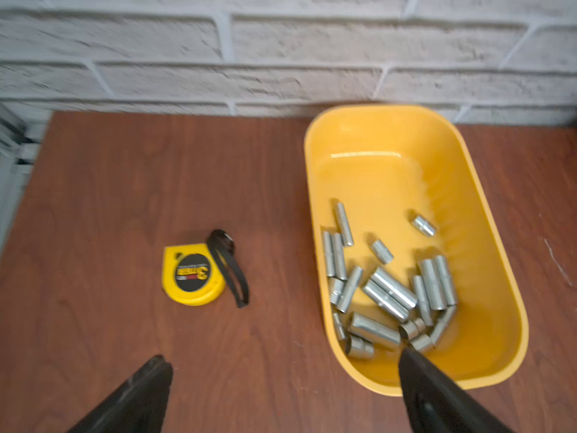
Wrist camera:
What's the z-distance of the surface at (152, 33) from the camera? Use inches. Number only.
9.9
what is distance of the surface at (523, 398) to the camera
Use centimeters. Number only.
24.0
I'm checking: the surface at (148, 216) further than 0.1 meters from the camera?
Yes
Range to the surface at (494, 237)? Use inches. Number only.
8.8
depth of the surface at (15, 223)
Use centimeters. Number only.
27.3
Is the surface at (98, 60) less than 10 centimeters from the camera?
No
